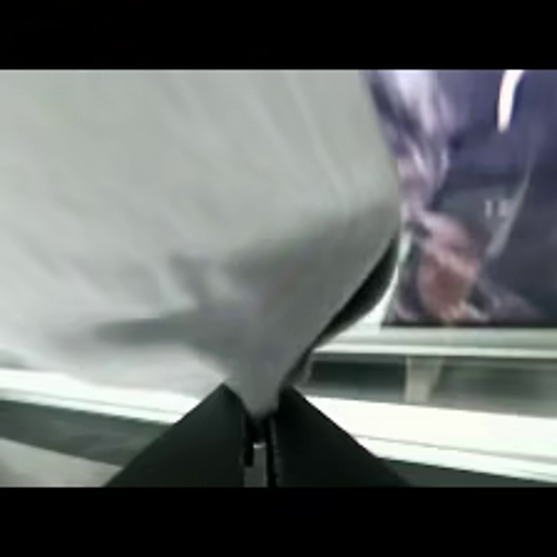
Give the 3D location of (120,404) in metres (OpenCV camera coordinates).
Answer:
(-0.086, 0.066, 0.397)

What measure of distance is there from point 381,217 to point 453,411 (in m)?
0.113

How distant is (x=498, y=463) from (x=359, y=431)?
0.067 metres

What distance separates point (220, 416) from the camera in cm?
12.9

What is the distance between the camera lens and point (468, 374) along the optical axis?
228mm

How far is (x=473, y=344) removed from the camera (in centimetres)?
21.4

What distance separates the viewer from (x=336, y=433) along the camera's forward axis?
121 millimetres

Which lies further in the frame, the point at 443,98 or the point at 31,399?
the point at 31,399

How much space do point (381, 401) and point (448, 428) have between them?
3.2 cm

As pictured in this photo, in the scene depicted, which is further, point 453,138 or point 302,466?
point 453,138

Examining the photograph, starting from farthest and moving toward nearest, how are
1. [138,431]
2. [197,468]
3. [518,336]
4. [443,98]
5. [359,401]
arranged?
1. [138,431]
2. [359,401]
3. [518,336]
4. [443,98]
5. [197,468]

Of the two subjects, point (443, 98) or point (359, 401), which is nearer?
point (443, 98)

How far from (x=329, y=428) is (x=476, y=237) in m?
0.088

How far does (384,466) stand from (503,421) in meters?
0.160

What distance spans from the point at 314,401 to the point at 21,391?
252 mm

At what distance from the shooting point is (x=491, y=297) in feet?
0.629

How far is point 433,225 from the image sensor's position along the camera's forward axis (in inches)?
7.00

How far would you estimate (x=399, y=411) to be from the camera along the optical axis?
270mm

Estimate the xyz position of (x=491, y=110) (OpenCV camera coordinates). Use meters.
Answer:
(0.061, -0.049, 0.141)

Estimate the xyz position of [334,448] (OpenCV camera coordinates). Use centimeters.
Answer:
(1.8, 2.8, 11.2)

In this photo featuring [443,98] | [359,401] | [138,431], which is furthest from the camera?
[138,431]

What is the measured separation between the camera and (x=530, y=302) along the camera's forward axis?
0.611 feet

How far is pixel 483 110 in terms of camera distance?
142 millimetres
